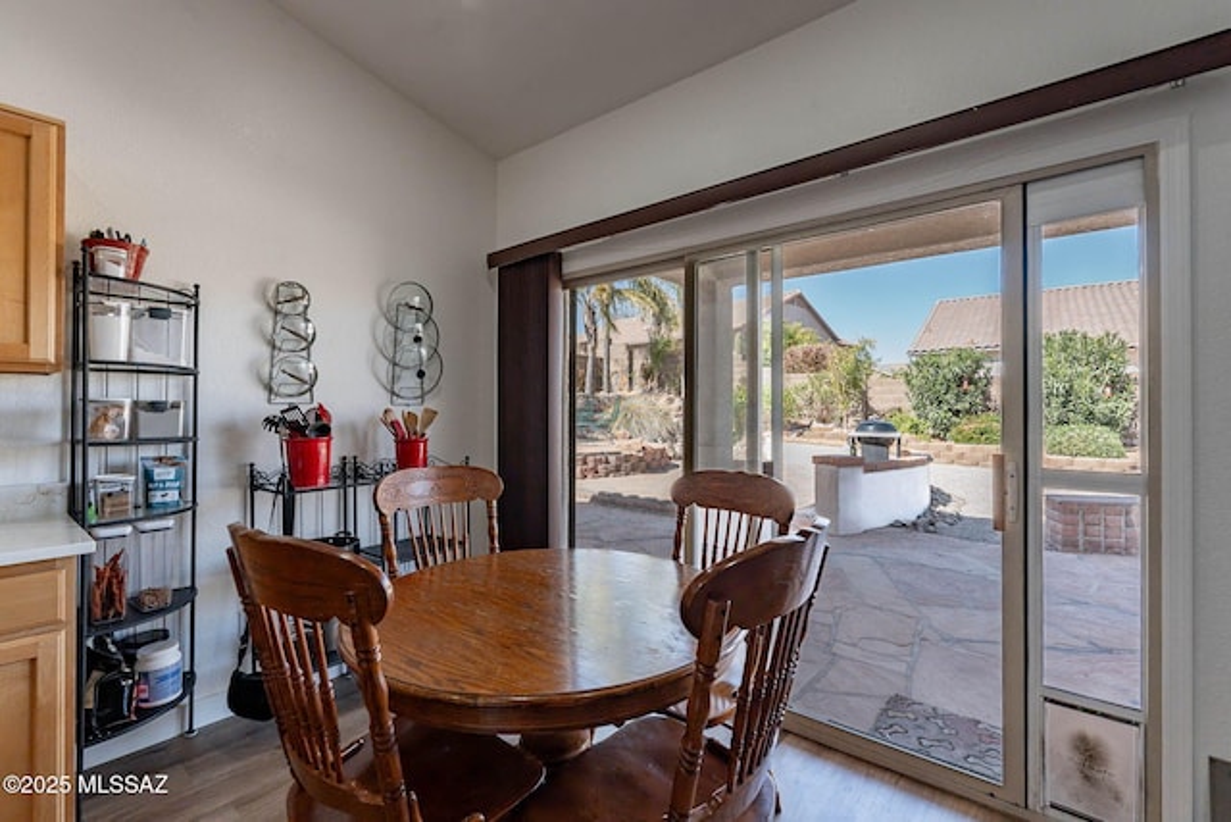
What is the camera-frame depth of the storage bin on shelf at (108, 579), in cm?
205.1
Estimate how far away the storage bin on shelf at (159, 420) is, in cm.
222.9
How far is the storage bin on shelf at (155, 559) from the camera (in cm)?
232.6
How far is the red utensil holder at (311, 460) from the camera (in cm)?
243.8
